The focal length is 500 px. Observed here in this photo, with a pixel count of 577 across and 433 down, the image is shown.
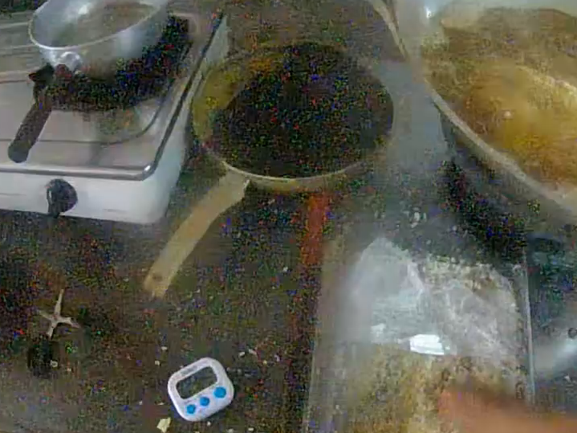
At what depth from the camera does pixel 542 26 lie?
1.835 feet

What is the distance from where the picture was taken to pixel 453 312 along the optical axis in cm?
55.7

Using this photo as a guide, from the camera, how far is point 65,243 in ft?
1.93

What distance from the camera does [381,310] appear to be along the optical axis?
561 mm

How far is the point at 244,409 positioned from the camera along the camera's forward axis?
51.9 centimetres
